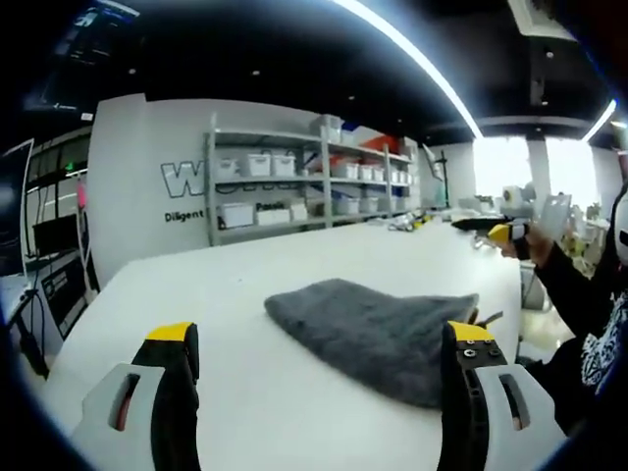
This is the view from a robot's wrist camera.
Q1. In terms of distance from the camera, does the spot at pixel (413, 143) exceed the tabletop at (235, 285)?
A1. Yes.

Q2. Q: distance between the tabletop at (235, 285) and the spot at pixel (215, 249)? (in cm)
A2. ~54.4 centimeters

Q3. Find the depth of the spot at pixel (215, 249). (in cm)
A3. It's about 94.7 centimeters away.

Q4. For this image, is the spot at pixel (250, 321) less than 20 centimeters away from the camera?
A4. No.

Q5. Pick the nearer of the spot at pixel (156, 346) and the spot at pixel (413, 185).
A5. That's the spot at pixel (156, 346).

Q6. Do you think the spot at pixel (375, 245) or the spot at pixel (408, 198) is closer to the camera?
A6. The spot at pixel (375, 245), by the look of it.

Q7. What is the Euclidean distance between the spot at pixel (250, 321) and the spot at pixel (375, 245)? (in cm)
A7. 64.7 centimeters or so.

